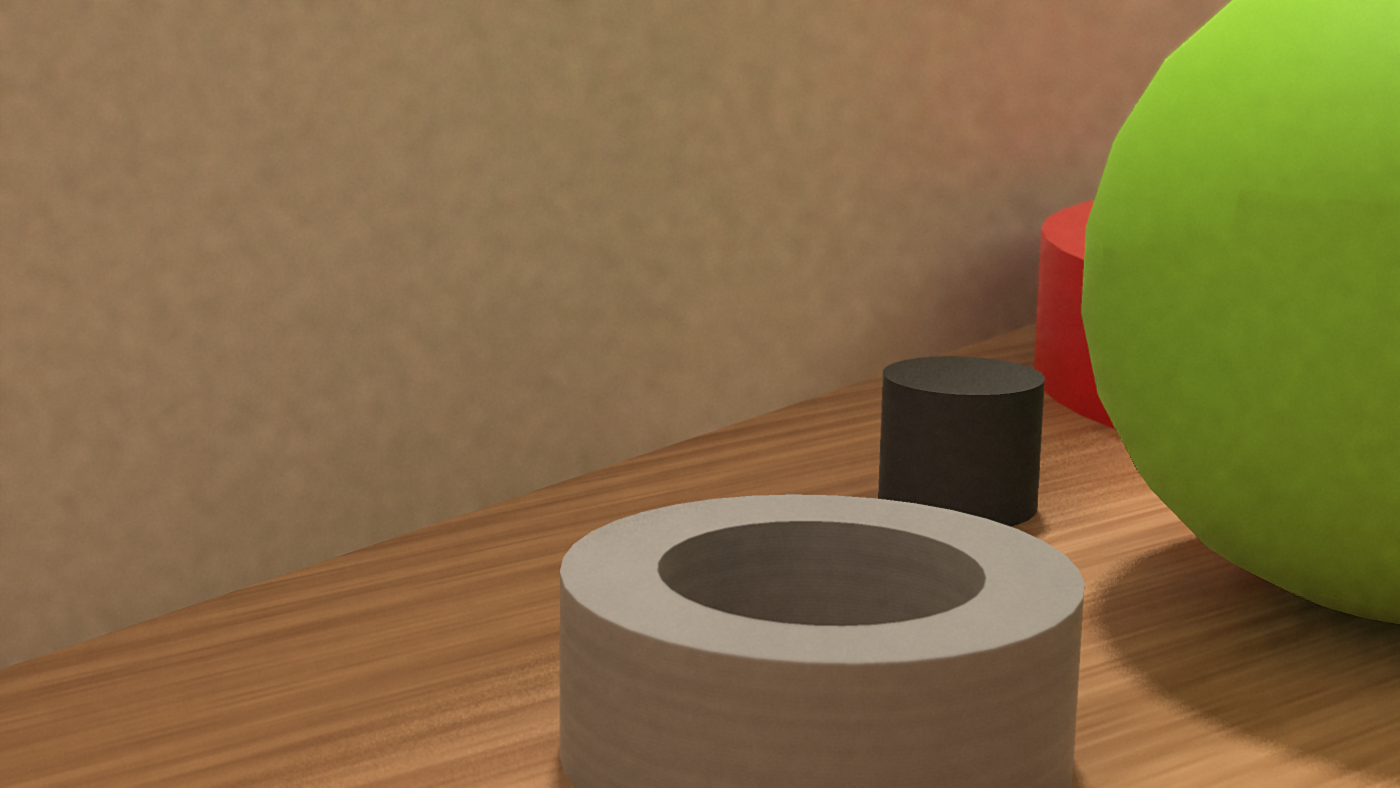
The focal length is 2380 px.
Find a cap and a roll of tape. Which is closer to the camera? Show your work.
Cap: pixel (962, 436), depth ≈ 30.5 cm
Roll of tape: pixel (817, 686), depth ≈ 20.8 cm
Comparison: 20.8 < 30.5
Closer to the camera: roll of tape
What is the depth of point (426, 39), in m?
0.29
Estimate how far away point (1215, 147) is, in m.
0.25
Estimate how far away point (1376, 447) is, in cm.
24.3
